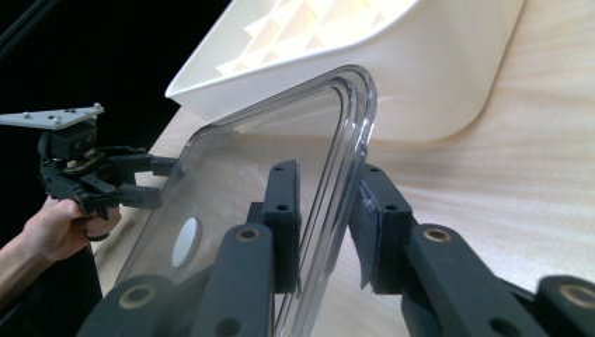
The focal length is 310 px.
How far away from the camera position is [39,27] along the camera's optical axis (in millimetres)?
985

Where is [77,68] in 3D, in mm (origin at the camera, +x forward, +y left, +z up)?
(1046, 757, 346)

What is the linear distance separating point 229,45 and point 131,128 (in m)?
0.961

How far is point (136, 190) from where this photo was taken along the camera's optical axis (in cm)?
30.4

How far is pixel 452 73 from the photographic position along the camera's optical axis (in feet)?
0.418

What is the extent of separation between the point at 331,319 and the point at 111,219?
0.321 m

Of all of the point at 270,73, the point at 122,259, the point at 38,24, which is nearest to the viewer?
the point at 270,73

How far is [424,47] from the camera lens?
4.50 inches

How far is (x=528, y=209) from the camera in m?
0.118

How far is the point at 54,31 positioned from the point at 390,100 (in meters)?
1.285

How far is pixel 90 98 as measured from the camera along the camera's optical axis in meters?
1.072

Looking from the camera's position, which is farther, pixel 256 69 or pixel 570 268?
pixel 256 69

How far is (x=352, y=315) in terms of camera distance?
139mm

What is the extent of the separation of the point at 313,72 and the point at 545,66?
0.112 meters

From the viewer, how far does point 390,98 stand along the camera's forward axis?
0.460ft

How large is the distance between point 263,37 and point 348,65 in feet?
0.758

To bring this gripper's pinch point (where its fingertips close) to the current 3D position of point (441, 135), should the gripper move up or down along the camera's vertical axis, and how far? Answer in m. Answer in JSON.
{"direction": "up", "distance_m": 0.023}

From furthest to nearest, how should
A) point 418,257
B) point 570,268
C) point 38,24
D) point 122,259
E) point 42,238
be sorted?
point 38,24
point 122,259
point 42,238
point 570,268
point 418,257

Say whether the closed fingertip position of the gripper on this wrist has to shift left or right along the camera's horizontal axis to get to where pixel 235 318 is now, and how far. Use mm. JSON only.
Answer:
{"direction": "left", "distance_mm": 19}

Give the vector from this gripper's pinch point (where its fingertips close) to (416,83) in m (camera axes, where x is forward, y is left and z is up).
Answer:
(0.015, -0.041, 0.042)

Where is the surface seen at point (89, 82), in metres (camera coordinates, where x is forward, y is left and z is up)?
(1.064, 0.731, 0.302)

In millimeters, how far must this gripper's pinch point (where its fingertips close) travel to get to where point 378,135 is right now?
79

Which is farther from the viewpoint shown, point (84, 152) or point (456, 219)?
point (84, 152)

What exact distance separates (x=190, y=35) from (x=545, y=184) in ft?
4.422

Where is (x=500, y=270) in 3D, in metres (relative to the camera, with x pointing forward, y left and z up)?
(0.113, -0.076, -0.038)

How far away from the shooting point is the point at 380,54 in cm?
11.6
